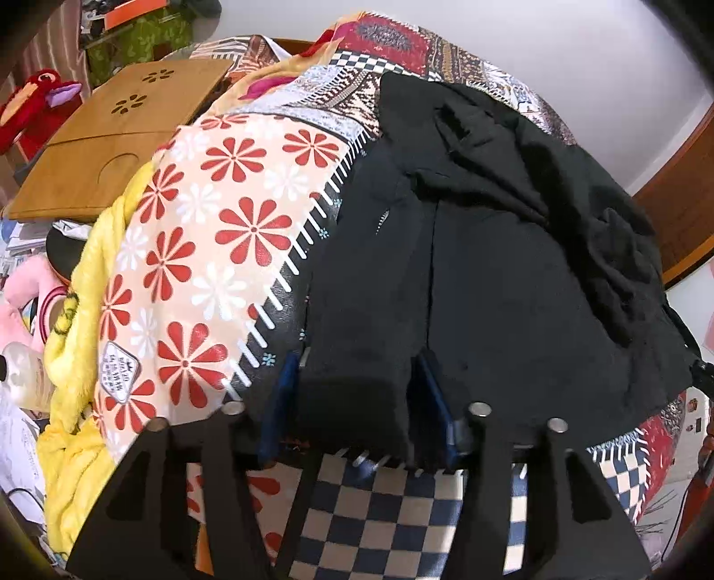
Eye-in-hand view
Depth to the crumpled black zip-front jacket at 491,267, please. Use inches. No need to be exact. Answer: 6
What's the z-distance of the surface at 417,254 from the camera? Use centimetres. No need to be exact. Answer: 15
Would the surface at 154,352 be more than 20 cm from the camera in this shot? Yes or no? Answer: No.
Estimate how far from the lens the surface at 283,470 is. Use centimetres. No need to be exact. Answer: 10
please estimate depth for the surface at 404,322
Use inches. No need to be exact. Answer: 5
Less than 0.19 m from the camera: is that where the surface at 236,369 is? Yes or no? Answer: Yes.
